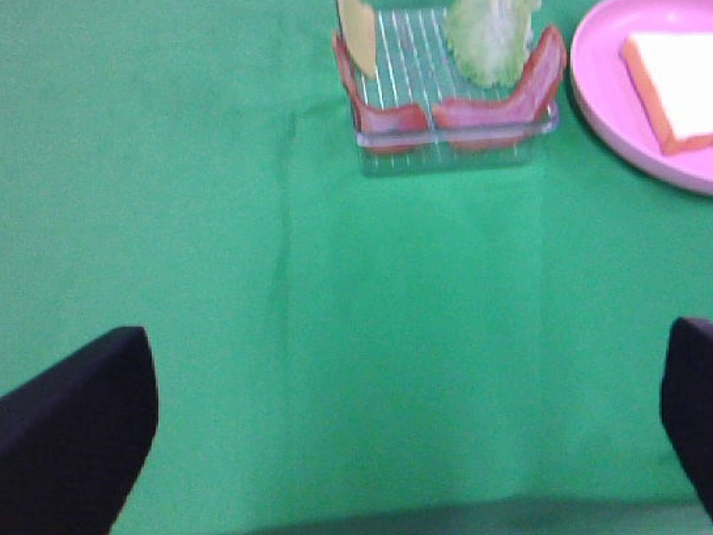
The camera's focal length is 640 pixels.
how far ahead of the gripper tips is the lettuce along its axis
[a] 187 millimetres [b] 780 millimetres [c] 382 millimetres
c
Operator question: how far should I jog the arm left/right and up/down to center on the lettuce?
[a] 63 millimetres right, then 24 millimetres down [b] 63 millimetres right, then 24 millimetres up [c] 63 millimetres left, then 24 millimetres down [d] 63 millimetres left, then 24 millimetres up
b
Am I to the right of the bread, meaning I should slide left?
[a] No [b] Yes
a
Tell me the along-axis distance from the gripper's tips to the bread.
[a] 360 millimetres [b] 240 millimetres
a
